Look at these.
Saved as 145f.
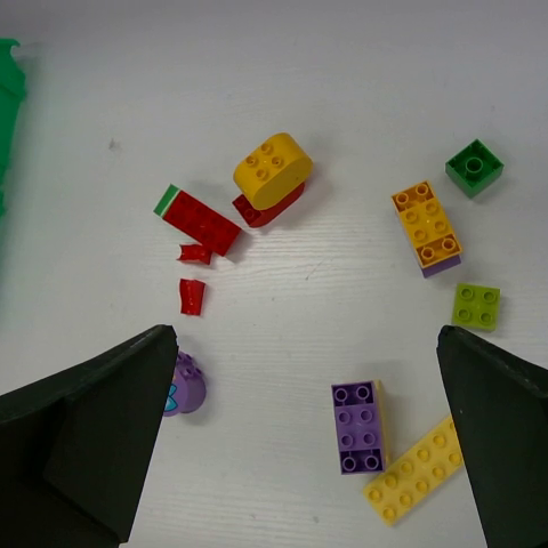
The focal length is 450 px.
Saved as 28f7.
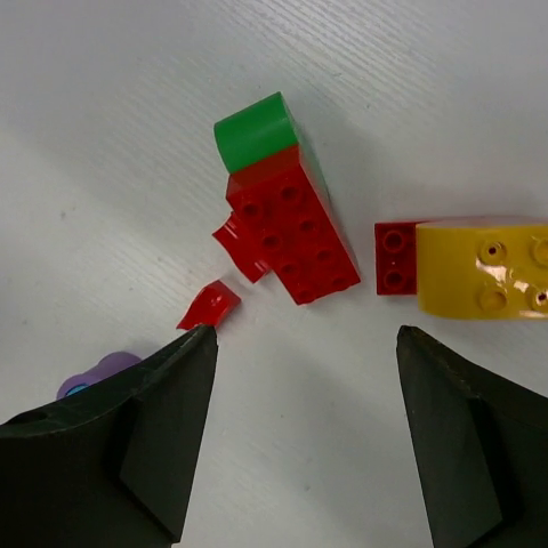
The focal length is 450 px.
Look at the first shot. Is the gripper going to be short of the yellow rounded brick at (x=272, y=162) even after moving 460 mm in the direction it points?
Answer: No
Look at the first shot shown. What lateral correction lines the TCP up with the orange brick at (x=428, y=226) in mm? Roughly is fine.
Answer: 92 mm right, approximately.
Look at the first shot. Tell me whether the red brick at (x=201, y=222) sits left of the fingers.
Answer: Yes
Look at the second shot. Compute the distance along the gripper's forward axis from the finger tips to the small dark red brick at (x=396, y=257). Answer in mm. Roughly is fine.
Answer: I'd say 46 mm.
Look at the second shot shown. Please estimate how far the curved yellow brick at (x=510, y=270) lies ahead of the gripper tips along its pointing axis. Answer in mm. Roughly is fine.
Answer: Close to 14 mm.
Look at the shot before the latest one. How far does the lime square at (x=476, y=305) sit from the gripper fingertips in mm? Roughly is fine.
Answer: I estimate 225 mm.
